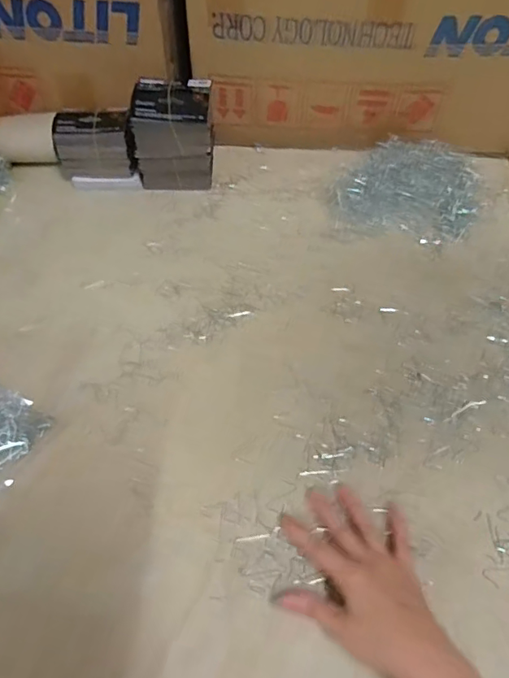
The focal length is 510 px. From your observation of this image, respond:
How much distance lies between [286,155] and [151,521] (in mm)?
608

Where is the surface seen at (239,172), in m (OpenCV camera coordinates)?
(-0.023, -0.253, 0.795)

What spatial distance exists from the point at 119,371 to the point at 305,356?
0.205 metres

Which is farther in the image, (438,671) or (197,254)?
(197,254)

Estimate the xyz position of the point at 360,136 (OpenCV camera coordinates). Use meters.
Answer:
(0.168, -0.317, 0.820)

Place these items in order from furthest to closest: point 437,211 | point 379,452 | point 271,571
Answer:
1. point 437,211
2. point 379,452
3. point 271,571

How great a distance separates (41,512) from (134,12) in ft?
2.122

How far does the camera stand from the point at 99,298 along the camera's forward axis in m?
0.615

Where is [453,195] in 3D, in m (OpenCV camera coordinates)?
(0.276, -0.197, 0.716)

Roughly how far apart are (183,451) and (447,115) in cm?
64.8

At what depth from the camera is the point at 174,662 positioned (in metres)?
0.384

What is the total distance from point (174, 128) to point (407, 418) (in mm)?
459

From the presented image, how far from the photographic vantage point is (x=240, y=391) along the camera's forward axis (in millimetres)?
545

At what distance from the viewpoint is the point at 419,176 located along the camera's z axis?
28.75 inches

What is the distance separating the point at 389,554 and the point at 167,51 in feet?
2.339

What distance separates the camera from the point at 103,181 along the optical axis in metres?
0.747

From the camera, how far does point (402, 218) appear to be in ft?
2.345

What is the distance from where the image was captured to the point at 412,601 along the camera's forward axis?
1.241 ft

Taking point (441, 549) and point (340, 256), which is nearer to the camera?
point (441, 549)

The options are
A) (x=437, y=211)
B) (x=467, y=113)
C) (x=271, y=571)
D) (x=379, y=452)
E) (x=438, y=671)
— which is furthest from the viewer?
(x=467, y=113)

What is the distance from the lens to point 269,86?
2.544ft

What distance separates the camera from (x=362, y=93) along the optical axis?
0.771m
